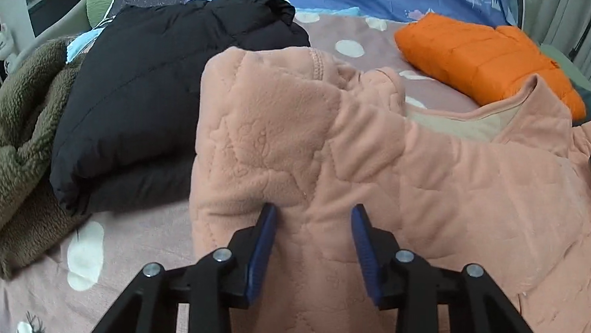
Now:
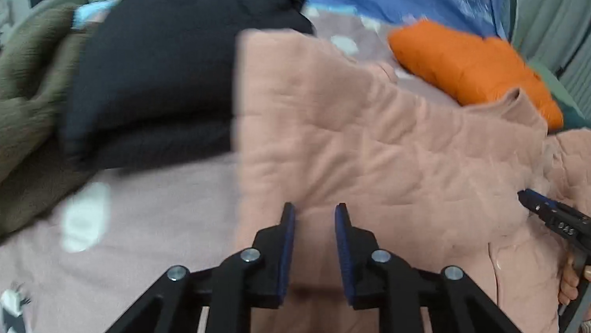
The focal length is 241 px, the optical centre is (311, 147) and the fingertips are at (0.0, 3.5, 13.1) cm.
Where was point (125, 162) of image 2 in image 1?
[117, 204]
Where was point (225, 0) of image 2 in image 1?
[205, 20]
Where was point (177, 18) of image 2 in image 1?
[156, 45]
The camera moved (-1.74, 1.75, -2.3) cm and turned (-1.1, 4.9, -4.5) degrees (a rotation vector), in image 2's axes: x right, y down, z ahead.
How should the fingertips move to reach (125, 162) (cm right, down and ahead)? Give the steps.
Match in image 1: (117, 204)
Lens distortion: too large to triangulate
Depth by eye: about 14.2 cm
Right of the camera: about -14.2 cm
Down from the camera: about 1.1 cm
Offset = (right, down, depth) - fingertips = (-14.2, 1.1, 14.2) - (0.0, 3.5, 13.1) = (-14.2, -2.4, 1.1) cm
Would closing now pinch that exact spot? no
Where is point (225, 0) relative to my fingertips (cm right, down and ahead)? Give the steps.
Match in image 1: (205, 20)
Lens distortion: significant, but it mostly cancels in the depth
Corrected for the turn = (205, 20) rotated by (1.1, -4.9, 4.5) degrees = (189, -1)
Parallax in x = 189 - 225 = -36 px
Pixels from centre = 189 - 311 = -122 px
Depth = (focal length * move right - pixels from centre * move ahead) / parallax = (241 * (-1.74) - (-122) * (-2.3)) / (-36) = (-419.34 - 280.6) / (-36) = -699.94 / (-36) = 19.4 cm
Right of the camera: about -8.5 cm
Down from the camera: about -14.4 cm
Offset = (right, down, depth) - fingertips = (-8.5, -14.4, 19.4) - (0.0, 3.5, 13.1) = (-8.5, -17.9, 6.3) cm
Would closing now pinch that exact spot? no
